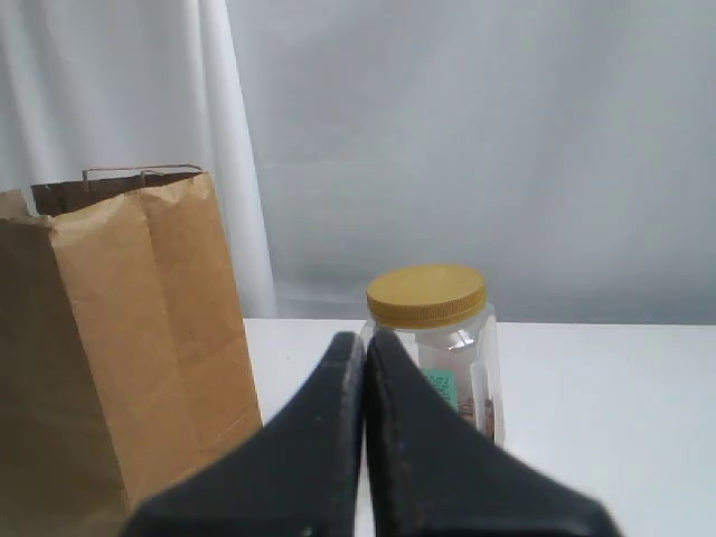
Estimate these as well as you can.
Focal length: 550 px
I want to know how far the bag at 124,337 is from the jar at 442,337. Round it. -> about 22 centimeters
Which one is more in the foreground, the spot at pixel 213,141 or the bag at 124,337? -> the bag at 124,337
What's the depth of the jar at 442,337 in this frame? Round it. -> about 40 centimeters
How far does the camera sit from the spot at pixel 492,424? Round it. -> about 45 centimeters
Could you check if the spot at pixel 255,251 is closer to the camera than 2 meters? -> yes
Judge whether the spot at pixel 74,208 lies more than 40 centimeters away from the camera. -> yes
